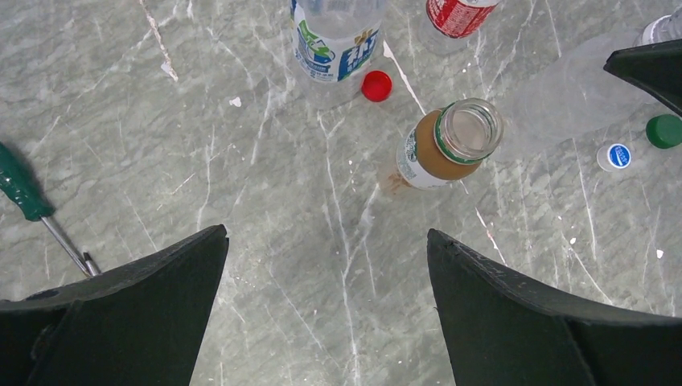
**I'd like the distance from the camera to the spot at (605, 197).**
The spot at (605, 197) has a depth from the camera of 39.5 cm.

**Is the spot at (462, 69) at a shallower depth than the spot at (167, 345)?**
no

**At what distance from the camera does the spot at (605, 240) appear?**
Along the camera's viewing axis, the spot at (605, 240) is 38.8 cm out.

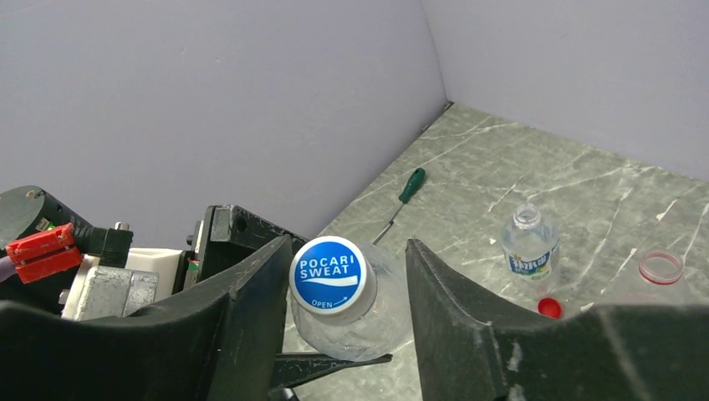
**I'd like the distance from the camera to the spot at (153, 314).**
The spot at (153, 314) has a depth from the camera of 7.0 cm.

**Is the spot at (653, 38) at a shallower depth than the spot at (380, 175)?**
yes

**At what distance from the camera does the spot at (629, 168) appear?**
Along the camera's viewing axis, the spot at (629, 168) is 62.7 cm out.

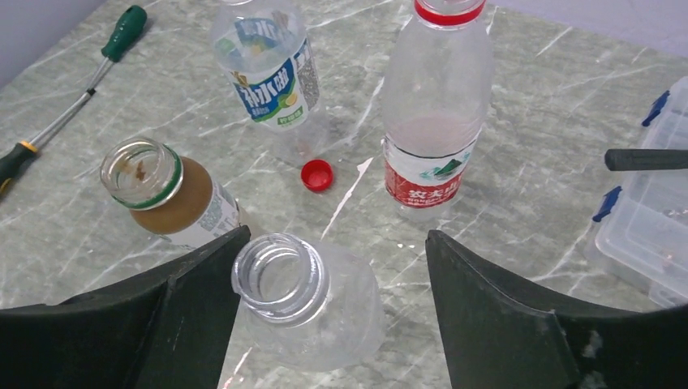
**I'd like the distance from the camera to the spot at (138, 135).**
The spot at (138, 135) has a depth from the camera of 41.6 cm.

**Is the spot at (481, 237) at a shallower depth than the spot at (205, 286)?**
no

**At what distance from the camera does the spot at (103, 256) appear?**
Along the camera's viewing axis, the spot at (103, 256) is 35.3 cm out.

